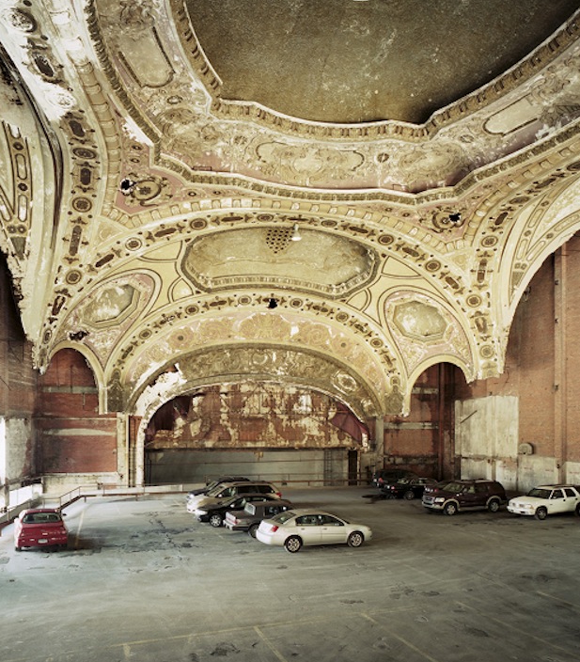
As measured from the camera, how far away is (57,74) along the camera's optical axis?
10.3 m

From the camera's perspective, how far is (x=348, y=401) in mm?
27595

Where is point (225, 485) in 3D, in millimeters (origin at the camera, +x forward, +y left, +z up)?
(18993, 2258, -5379)

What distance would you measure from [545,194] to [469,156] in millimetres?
3534

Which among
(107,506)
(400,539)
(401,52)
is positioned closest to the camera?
(401,52)

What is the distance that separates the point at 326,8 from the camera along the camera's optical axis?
34.2 ft

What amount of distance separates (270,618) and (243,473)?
21.3 metres

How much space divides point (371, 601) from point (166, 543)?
665 cm

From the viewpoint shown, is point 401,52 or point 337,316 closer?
point 401,52

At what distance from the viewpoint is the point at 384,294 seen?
895 inches

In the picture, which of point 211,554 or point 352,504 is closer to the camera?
point 211,554

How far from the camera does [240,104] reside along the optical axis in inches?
502

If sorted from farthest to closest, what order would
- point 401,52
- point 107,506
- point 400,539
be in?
point 107,506
point 400,539
point 401,52

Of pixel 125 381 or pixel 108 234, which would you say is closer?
pixel 108 234

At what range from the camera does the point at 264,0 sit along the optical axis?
33.3ft

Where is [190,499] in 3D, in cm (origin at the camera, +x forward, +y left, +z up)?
(1940, 355, -601)

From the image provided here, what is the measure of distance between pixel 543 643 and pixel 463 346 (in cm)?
1567

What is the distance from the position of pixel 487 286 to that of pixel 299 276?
24.0 feet

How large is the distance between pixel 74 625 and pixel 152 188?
10.9m

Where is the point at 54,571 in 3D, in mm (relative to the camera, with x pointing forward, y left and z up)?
(11596, 5048, -5158)

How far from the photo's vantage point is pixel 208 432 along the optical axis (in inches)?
1082

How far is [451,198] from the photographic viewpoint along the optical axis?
16.2m

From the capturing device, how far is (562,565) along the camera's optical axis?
12.5 meters
